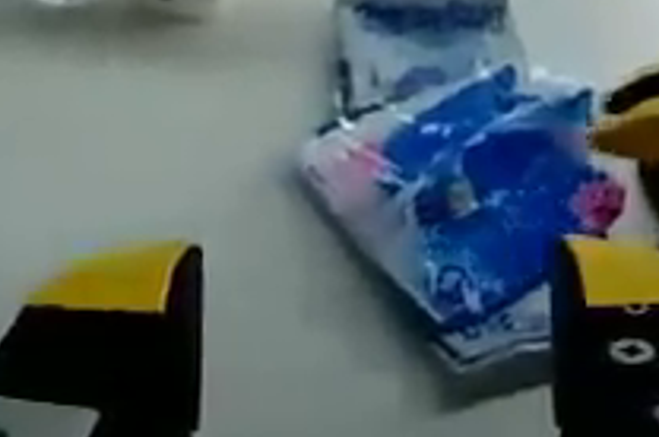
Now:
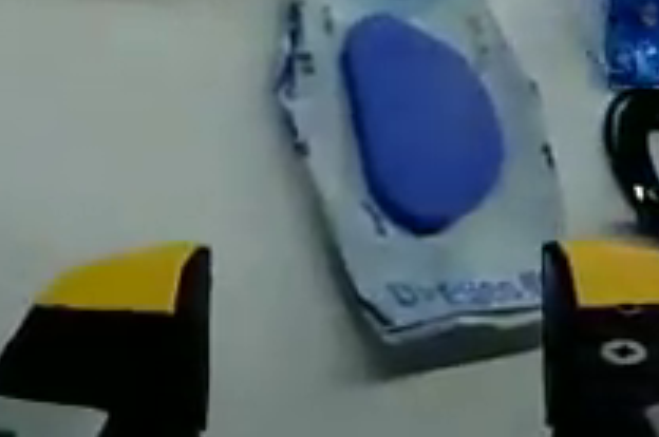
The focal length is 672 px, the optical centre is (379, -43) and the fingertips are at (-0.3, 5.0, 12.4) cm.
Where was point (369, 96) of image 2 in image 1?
[413, 145]
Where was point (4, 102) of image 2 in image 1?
[67, 172]
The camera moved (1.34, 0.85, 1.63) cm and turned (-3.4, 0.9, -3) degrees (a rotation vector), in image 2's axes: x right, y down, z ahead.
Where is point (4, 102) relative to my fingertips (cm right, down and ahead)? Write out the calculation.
Same point in image 1: (67, 172)
Lens distortion: too large to triangulate
Estimated depth: about 22.5 cm
Right of the camera: about -14.4 cm
Down from the camera: about 5.6 cm
From the fingertips = (right, down, depth) - fingertips = (-14.4, 5.6, 22.5) - (-0.3, 5.0, 12.4) = (-14.1, 0.6, 10.1) cm
Would closing now pinch that exact spot? no
